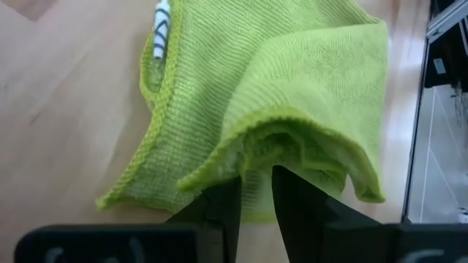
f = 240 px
What move in the gripper's own frame would carry the fingertips to the lime green towel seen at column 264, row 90? No need to be exact. Say it as you would aloud.
Answer:
Zero centimetres to the right, four centimetres up, one centimetre back
